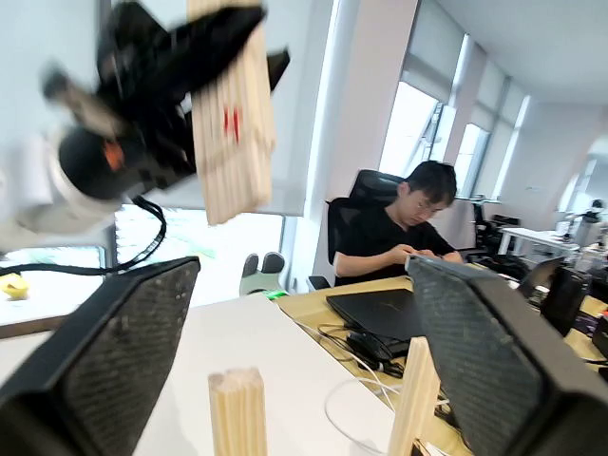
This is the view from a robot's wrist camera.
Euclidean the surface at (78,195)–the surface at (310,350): 511 millimeters
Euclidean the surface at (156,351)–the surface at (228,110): 159 millimeters
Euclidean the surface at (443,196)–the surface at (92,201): 1140 millimeters
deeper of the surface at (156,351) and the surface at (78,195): the surface at (78,195)
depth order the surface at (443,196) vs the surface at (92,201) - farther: the surface at (443,196)
